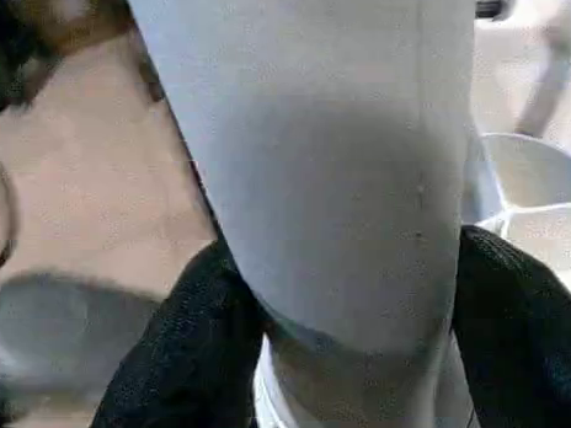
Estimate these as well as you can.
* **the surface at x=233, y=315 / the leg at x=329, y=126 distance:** 0.04 meters
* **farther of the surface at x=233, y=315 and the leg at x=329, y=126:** the surface at x=233, y=315
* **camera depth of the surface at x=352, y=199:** 0.06 meters
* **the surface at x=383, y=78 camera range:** 0.05 meters
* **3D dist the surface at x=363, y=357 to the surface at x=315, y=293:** 0.02 meters
